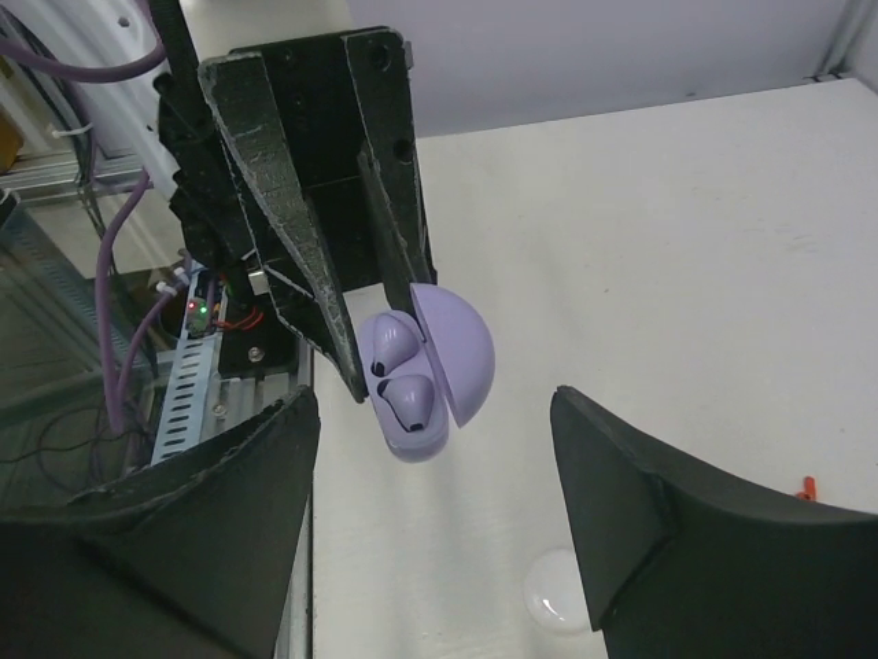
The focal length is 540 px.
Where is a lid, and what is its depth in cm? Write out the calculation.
Position in the image: (453, 326)
Edges: (439, 287), (479, 408)
Size in pixels = sqrt((479 - 439)**2 + (408 - 287)**2) = 127 px
Real size ~ 3.8 cm
Depth = focal length * real size / size in pixels = 540 * 3.8 / 127 = 16.2 cm
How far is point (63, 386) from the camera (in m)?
0.887
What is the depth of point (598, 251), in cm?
52.6
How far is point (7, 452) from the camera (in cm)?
78.0
